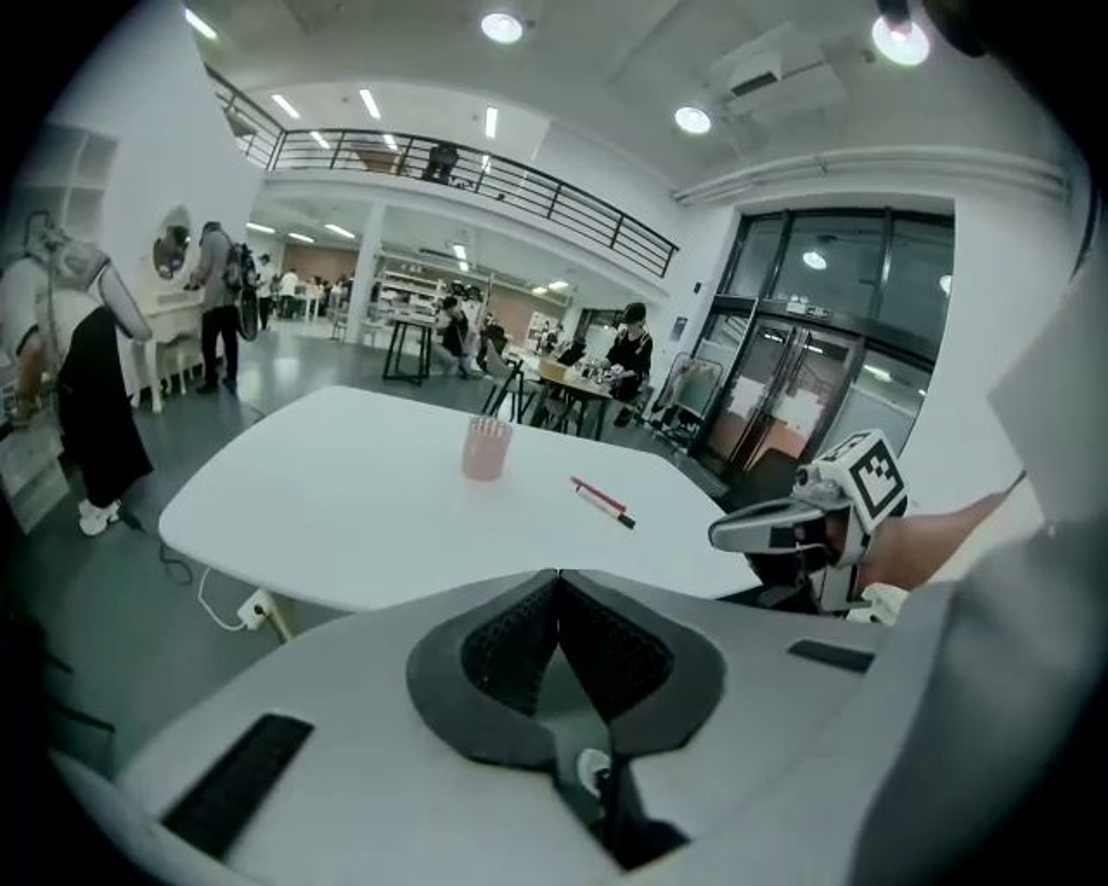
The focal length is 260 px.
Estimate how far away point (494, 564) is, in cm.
32.5
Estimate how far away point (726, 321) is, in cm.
380.6
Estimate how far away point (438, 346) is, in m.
3.36
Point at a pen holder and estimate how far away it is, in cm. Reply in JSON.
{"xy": [490, 435], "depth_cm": 45.0}
